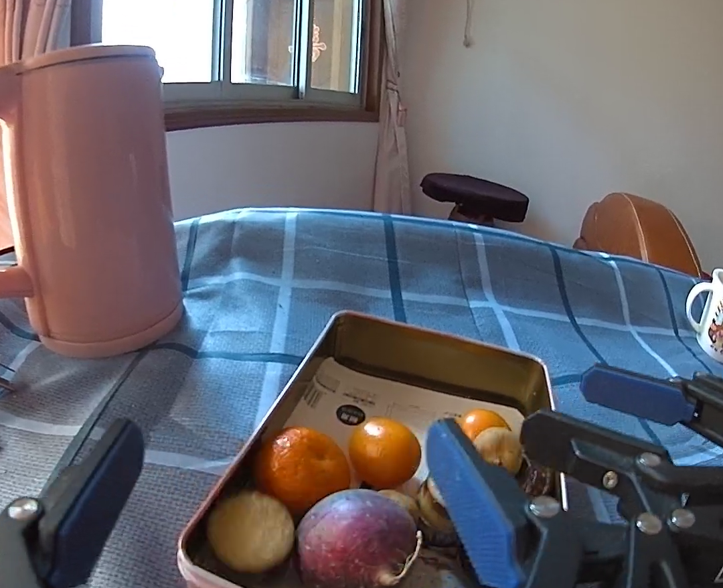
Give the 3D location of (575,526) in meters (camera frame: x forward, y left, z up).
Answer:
(0.068, -0.048, -0.047)

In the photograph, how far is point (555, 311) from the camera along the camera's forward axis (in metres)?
0.419

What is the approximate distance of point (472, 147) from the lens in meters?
2.420

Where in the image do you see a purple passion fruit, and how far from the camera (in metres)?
[355,544], 0.126 metres

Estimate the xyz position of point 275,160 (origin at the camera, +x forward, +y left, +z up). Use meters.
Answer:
(1.565, 0.332, 0.543)

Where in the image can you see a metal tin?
(428, 339)

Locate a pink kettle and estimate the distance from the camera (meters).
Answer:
(86, 205), 0.226 meters

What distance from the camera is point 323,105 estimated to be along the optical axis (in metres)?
1.807

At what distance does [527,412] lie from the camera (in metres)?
0.264

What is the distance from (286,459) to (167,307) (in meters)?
0.196

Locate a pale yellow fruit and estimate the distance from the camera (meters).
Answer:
[251,532], 0.131 meters

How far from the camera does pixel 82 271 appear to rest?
23.8 centimetres

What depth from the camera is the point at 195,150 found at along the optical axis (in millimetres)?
1165

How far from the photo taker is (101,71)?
0.193 metres

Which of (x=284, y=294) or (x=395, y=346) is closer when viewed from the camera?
(x=395, y=346)

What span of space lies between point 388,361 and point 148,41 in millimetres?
1245

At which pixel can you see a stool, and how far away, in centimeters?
[473, 193], 200.4 centimeters

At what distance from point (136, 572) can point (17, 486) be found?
3.48 inches

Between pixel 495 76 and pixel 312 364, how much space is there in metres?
2.557

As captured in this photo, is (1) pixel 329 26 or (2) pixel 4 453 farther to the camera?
(1) pixel 329 26

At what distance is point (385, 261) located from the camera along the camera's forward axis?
411mm

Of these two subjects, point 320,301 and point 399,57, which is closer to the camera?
point 320,301
